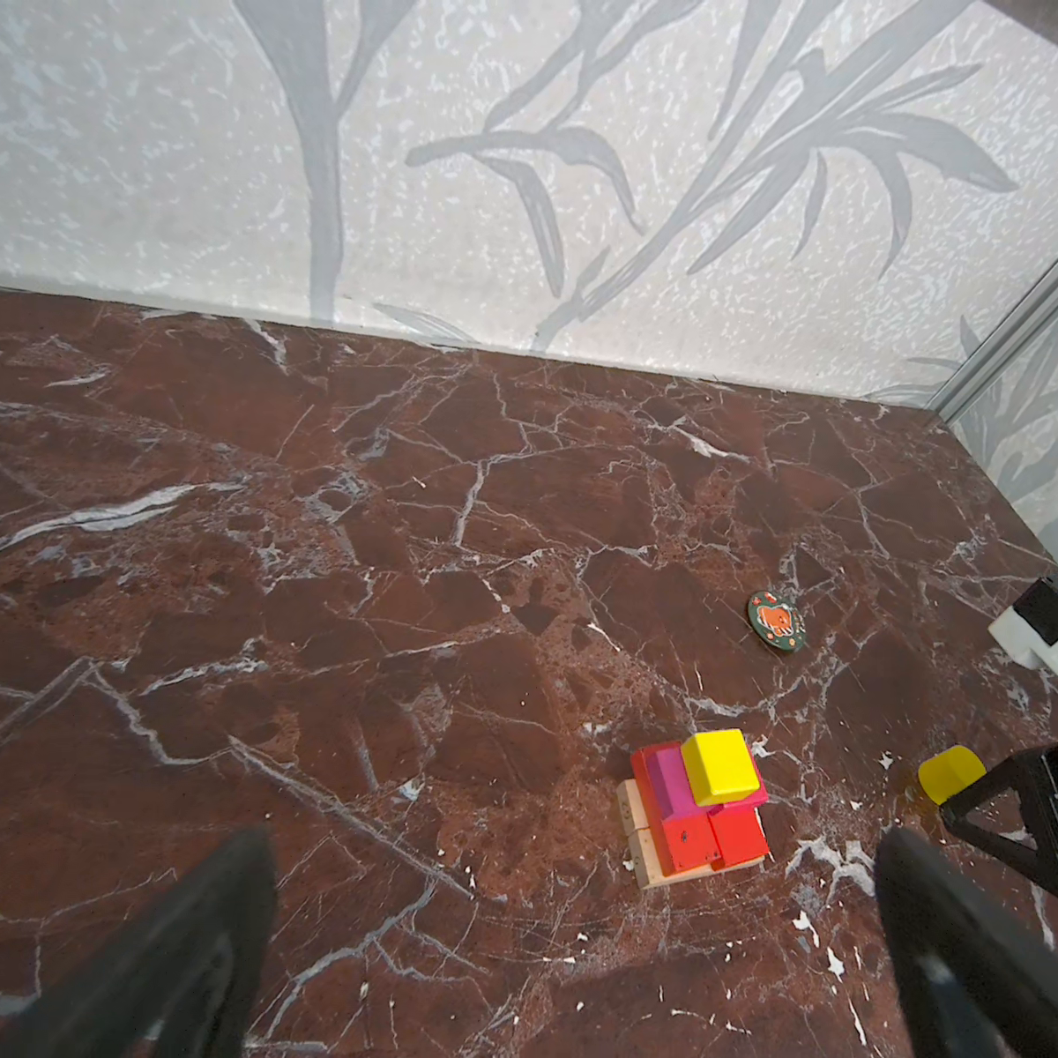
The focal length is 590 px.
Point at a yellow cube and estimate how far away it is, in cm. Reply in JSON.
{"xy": [722, 777], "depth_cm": 30.0}
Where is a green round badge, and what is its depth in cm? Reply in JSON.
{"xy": [775, 619], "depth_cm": 46.3}
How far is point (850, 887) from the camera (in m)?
0.359
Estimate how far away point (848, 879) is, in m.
0.361
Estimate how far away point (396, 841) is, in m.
0.292
